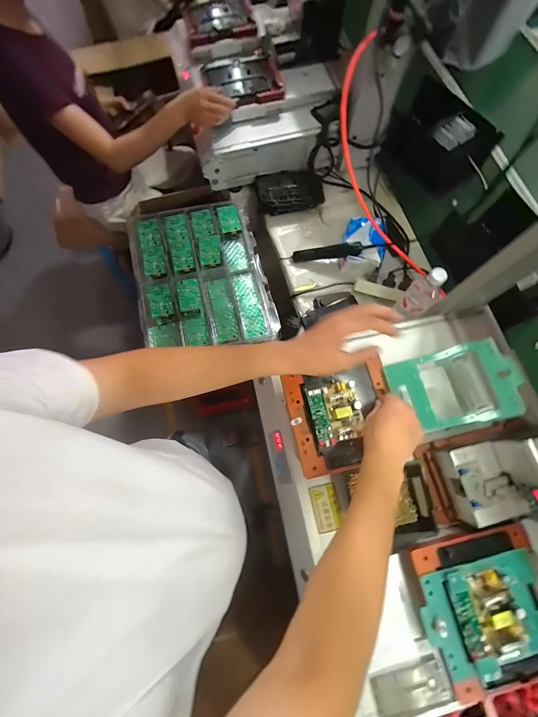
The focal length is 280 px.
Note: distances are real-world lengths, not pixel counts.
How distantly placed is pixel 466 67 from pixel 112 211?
155.5cm

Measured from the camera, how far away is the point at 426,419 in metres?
0.49

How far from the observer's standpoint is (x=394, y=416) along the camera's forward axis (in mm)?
429

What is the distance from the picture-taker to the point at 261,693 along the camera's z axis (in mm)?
251

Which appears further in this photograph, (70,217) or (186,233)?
(70,217)

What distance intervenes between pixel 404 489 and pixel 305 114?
3.474 feet

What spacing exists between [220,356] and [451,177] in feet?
3.35

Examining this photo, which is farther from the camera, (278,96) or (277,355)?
(278,96)

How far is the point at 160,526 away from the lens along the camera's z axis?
296mm

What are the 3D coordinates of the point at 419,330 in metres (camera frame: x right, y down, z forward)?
(0.339, -0.062, 0.634)

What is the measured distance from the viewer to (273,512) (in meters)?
1.26

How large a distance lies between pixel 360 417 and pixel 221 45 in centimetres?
123.7

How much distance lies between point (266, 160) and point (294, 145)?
94mm

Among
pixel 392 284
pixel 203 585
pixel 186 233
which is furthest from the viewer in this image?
pixel 186 233

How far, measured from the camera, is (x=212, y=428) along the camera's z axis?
4.796 ft

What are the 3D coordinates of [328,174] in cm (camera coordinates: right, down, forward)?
(20.5, -63.1, 96.4)

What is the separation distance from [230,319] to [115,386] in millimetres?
457

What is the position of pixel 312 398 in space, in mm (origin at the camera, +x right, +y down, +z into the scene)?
(82, 75, 525)

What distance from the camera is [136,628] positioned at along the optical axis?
0.22 metres

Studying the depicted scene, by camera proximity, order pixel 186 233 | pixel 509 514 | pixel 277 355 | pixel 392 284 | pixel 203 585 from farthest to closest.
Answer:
pixel 186 233 → pixel 392 284 → pixel 509 514 → pixel 277 355 → pixel 203 585

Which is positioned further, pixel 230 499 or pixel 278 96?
pixel 278 96

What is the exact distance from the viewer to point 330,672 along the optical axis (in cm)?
25.9

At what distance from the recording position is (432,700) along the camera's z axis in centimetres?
44.9
